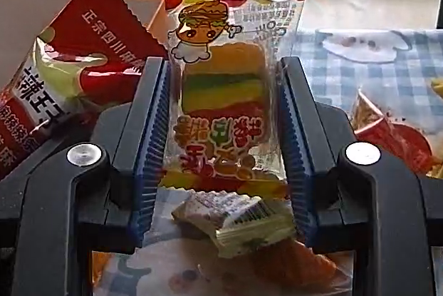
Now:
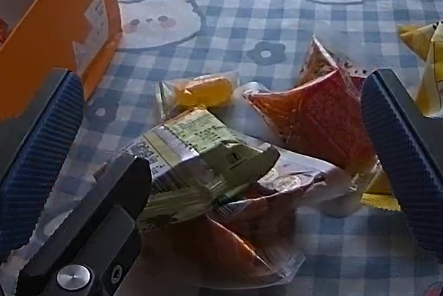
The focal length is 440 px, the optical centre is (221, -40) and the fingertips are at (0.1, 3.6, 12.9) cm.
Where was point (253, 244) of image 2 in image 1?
[333, 260]
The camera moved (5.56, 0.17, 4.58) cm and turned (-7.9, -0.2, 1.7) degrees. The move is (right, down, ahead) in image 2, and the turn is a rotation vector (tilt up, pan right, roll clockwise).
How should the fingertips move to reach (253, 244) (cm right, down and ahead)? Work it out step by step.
Same point in image 1: (333, 260)
Lens distortion: too large to triangulate
Depth ≈ 19.6 cm
Right of the camera ≈ 1.7 cm
Down from the camera ≈ 14.9 cm
From the fingertips = (right, down, depth) - fingertips = (1.7, 14.9, 19.6) - (0.1, 3.6, 12.9) = (1.6, 11.3, 6.7) cm
Is that point where the fingertips would close? no
